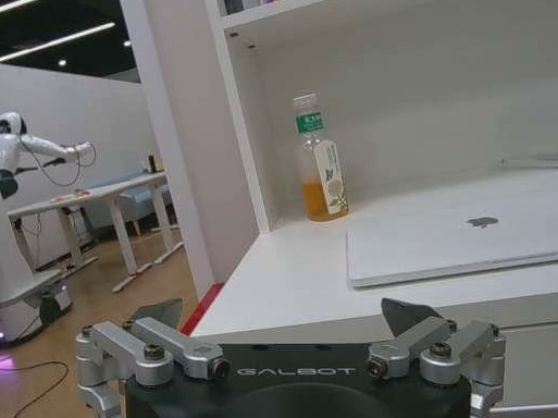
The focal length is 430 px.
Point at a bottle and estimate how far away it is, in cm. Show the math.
Position in the image: (320, 174)
Endpoints: (305, 96), (329, 220)
Apparent span = sqrt((329 - 305)^2 + (220 - 96)^2) = 126 px
Actual span ≈ 19.6 cm
Distance = focal length * actual span / apparent span = 430 * 19.6 / 126 = 66.9 cm
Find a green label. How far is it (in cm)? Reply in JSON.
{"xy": [310, 121], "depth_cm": 66.3}
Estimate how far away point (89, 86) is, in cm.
528.9
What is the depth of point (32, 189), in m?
3.996
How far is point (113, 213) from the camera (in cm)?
311.6
